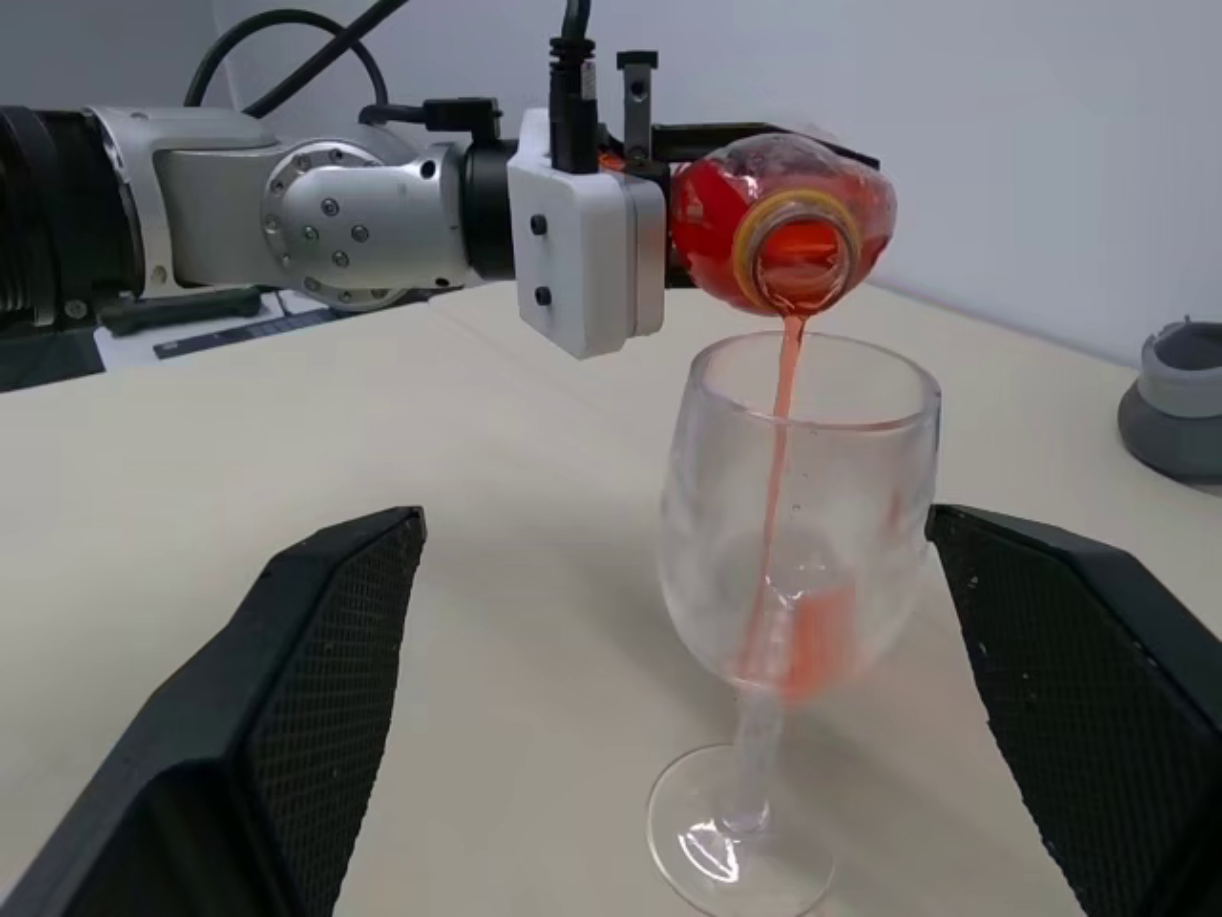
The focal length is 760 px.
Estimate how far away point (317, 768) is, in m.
0.066
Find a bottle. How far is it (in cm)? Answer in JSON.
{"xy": [783, 224], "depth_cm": 18.7}
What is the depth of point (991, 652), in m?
0.087
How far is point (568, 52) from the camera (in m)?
0.193
